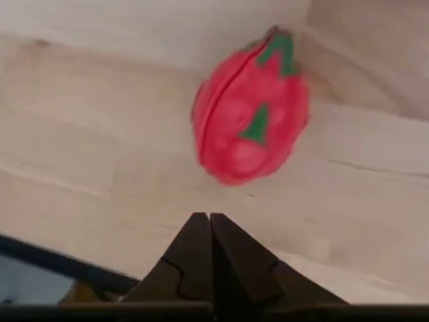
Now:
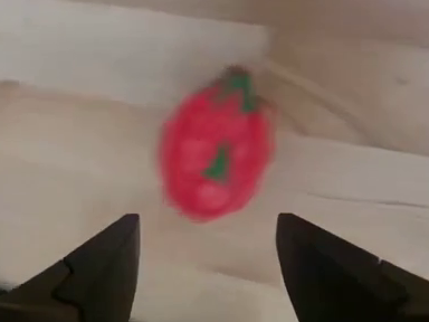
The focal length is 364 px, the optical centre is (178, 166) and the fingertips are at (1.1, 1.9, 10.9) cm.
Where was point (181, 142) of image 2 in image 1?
[219, 102]
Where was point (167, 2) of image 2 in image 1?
out of view
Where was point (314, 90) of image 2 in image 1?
[352, 57]
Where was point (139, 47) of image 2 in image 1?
[176, 9]
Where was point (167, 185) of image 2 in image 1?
[200, 146]
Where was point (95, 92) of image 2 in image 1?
[129, 54]
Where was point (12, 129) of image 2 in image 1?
[43, 89]
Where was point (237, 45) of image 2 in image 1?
[276, 9]
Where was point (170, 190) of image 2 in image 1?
[203, 151]
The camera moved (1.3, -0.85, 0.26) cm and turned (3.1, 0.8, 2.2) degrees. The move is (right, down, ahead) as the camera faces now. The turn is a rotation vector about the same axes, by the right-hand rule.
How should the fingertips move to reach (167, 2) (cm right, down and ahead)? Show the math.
Match in image 1: out of view, so can't triangulate
Estimated depth ≈ 16.4 cm
Right of the camera = (x − centre x) × depth / focal length = (167 − 178) × 16.4 / 364 = -0.5 cm
Down from the camera = (y − centre y) × depth / focal length = (2 − 166) × 16.4 / 364 = -7.4 cm
Offset = (right, down, depth) − fingertips = (-0.5, -7.4, 16.4) − (1.1, 1.9, 10.9) = (-1.6, -9.3, 5.5) cm
Would closing now pinch that exact spot? no
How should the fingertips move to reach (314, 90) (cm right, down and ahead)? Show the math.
Match in image 1: (352, 57)
Lens distortion: small
Corrected for the turn = (352, 57) rotated by (-3.1, -0.8, -2.2) degrees = (339, 72)
Disparity in x = 339 − 314 = 25 px
Pixels from centre = 339 − 178 = 161 px
Depth = (focal length × move right − pixels from centre × move ahead) / disparity = (364 × 1.3 − 161 × 0.26) / 25 = (473.2 − 41.86) / 25 = 431.34 / 25 = 17.3 cm
Right of the camera = (x − centre x) × depth / focal length = (314 − 178) × 17.3 / 364 = 6.5 cm
Down from the camera = (y − centre y) × depth / focal length = (90 − 166) × 17.3 / 364 = -3.6 cm
Offset = (right, down, depth) − fingertips = (6.5, -3.6, 17.3) − (1.1, 1.9, 10.9) = (5.4, -5.5, 6.4) cm
Would closing now pinch that exact spot? no
